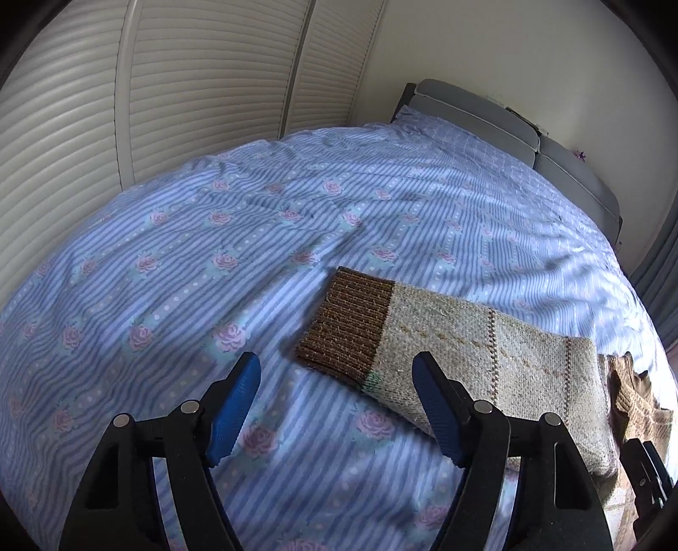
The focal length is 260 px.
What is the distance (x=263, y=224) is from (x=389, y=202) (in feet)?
0.466

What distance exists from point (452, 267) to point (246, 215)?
7.26 inches

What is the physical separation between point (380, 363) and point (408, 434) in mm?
42

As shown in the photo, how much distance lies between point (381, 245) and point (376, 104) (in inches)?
80.10

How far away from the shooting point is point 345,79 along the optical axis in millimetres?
1432

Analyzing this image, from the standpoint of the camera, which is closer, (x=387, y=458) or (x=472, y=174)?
(x=387, y=458)

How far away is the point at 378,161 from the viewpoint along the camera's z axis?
38.3 cm

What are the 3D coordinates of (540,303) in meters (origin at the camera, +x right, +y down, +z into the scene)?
(0.206, 0.015, 0.204)

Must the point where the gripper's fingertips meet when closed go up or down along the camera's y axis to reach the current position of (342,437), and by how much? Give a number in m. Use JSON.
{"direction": "down", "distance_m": 0.035}

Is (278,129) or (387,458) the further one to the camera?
(278,129)

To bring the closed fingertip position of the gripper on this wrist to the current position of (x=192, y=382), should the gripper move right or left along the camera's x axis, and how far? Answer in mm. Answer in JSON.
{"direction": "left", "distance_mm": 71}

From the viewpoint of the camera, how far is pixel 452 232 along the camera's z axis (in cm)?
25.7

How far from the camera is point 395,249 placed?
0.216 metres

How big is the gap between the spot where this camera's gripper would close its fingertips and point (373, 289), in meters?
0.062

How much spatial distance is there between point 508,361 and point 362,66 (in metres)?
2.230

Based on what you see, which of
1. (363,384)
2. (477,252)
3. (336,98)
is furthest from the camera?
(336,98)

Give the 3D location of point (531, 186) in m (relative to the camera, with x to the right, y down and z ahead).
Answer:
(0.903, -0.472, 0.892)

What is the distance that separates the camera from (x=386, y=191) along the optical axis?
0.293 metres

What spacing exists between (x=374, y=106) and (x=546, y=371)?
2149 mm

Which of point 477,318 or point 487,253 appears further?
point 487,253

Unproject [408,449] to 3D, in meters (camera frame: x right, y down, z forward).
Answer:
(0.036, 0.079, 0.107)

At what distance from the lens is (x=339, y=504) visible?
85mm

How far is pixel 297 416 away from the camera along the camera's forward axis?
0.112m

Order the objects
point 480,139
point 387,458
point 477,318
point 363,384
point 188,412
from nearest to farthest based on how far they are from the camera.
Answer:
point 188,412 → point 387,458 → point 363,384 → point 477,318 → point 480,139

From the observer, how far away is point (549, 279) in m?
0.247

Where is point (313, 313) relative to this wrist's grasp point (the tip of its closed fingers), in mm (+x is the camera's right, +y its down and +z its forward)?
(-13, -20, 26)

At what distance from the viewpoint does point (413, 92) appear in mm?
1330
